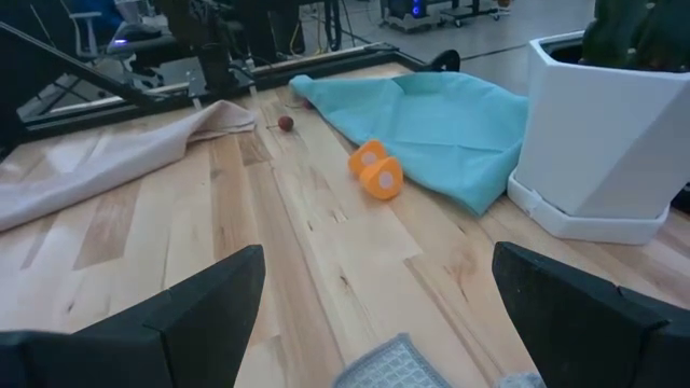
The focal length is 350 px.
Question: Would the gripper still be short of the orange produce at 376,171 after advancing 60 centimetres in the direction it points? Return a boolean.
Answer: false

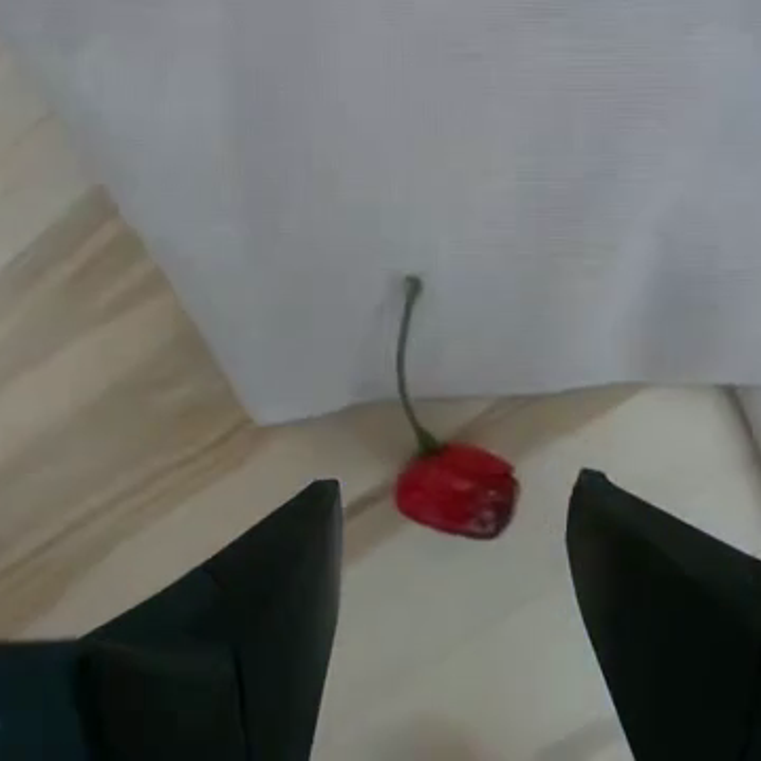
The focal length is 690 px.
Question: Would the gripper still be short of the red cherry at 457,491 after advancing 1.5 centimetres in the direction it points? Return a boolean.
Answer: true

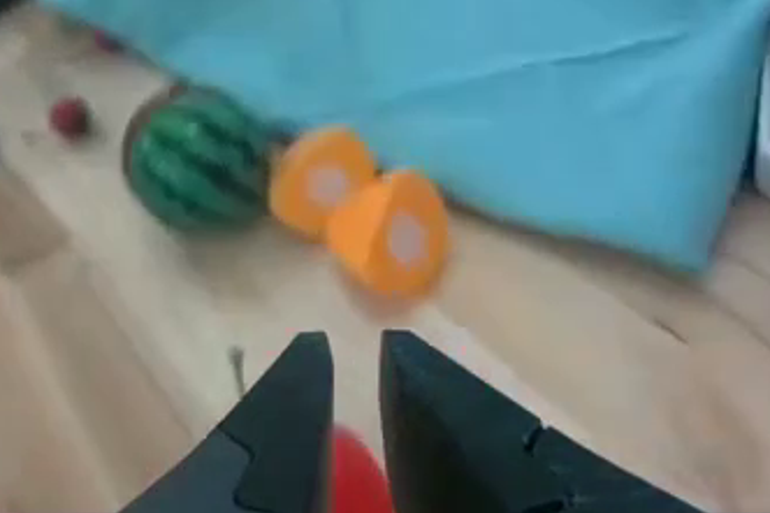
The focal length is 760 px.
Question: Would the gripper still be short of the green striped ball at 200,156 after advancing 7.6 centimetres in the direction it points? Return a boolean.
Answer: true

